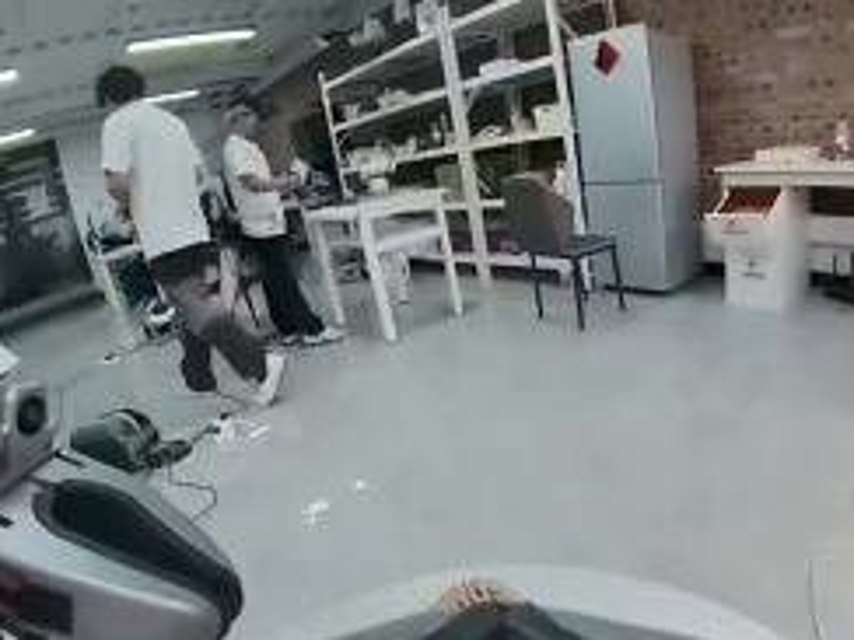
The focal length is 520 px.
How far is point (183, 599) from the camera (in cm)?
16.6
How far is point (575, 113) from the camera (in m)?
2.94
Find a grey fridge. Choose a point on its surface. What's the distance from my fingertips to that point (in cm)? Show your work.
Where the fingertips would meet: at (470, 597), depth ≈ 10.7 cm
Grey fridge: at (631, 106), depth ≈ 266.1 cm
Forward = object depth − fingertip depth = 266.1 − 10.7 = 255.4 cm
Right of the fingertips ≈ 70.4 cm
Down from the fingertips ≈ -137.8 cm
Distance = √(forward² + right² + down²) = √(255.4² + 70.4² + (-137.8)²) = 298.6 cm
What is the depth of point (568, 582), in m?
0.38
